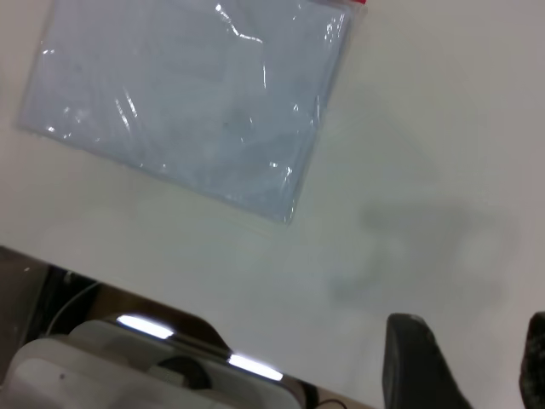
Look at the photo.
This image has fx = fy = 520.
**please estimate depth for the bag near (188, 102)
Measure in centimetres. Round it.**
roughly 54 cm

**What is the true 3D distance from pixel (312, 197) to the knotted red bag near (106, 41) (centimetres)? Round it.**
not in frame

